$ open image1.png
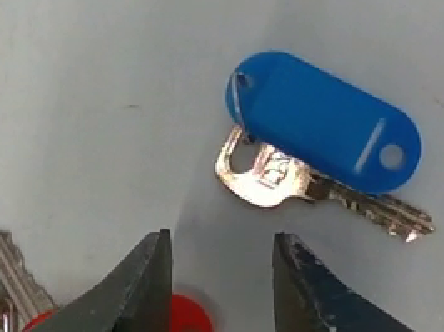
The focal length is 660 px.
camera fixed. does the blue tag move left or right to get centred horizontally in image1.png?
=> Left.
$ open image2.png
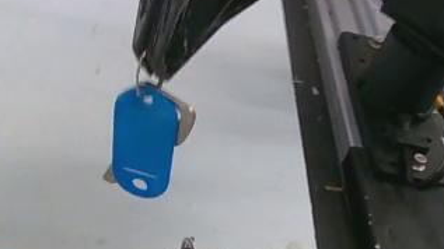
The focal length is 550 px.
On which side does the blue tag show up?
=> Left.
